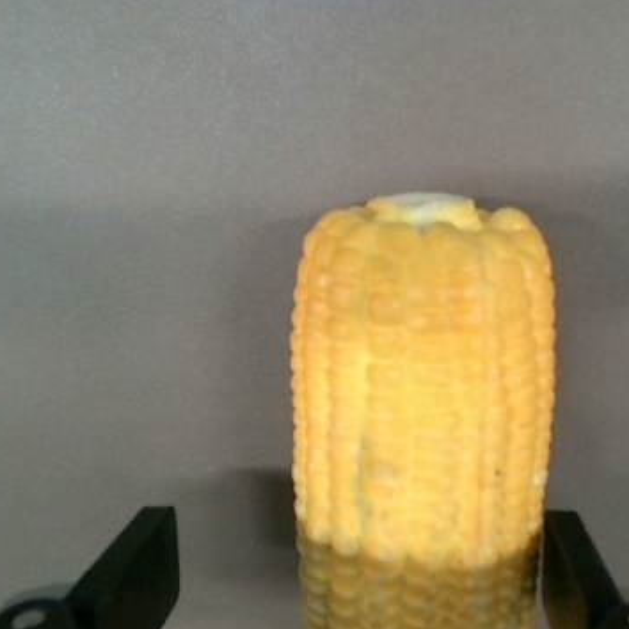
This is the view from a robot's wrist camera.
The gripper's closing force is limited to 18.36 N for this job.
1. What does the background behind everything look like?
It is a plain, smooth grey surface with some soft shadows on it.
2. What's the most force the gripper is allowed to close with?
The closing force is limited to 18.36 N.
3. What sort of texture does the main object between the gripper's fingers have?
It is bumpy, with small rounded kernels lined up in rows.
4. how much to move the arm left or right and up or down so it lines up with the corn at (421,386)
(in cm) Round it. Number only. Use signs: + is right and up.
[1, 5]
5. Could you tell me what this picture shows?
A yellow piece of corn on the cob sits against a grey background, with dark gripper fingers showing near the bottom on either side.
